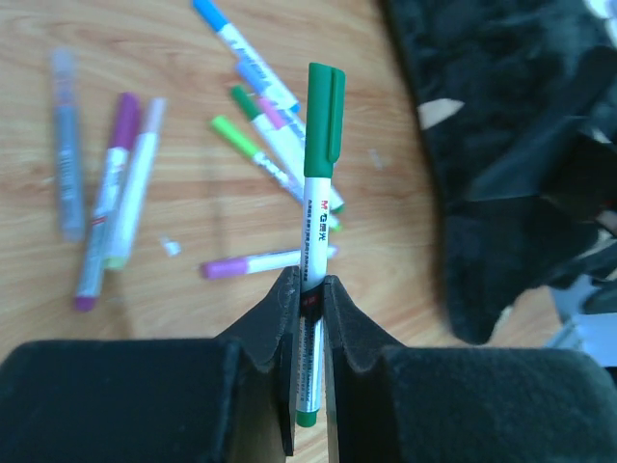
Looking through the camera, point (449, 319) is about 40.0 cm away.
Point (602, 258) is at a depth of 45.5 cm.
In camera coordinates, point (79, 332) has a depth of 20.3 cm.
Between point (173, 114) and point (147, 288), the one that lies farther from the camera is point (173, 114).
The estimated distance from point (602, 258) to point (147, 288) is 50.6 cm.
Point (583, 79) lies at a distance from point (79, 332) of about 33.3 cm.
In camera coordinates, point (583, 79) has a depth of 23.1 cm.
